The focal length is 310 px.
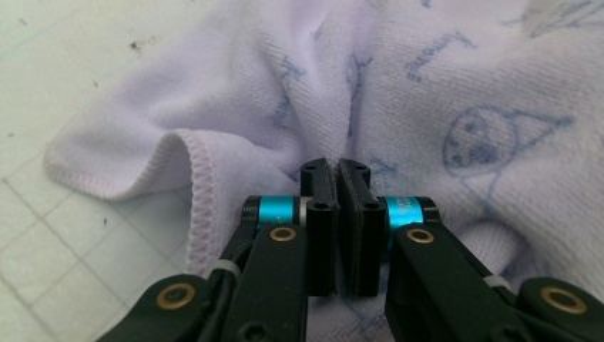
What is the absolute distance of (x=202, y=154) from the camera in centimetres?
9.0

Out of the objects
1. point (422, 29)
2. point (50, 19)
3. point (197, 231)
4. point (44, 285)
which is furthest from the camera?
point (50, 19)

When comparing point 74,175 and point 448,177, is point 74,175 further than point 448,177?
Yes

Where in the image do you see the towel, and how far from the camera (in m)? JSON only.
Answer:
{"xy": [428, 91], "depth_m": 0.107}

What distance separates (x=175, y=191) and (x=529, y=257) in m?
0.12

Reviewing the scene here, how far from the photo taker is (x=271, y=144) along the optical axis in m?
0.12

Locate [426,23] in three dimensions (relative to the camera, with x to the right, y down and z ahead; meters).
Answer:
(0.055, -0.065, 0.136)

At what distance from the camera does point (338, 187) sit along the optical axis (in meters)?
0.10

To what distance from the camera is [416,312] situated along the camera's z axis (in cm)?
7.0

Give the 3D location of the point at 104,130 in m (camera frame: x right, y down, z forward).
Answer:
(-0.082, -0.017, 0.128)

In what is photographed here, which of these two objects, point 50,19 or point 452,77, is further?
point 50,19

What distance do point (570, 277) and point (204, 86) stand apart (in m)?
0.14

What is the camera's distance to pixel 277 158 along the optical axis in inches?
4.55

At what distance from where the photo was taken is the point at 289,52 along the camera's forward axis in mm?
119

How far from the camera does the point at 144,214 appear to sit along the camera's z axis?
0.12 metres

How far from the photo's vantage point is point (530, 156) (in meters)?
0.09

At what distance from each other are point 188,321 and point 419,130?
90 millimetres

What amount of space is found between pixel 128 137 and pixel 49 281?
0.06 m
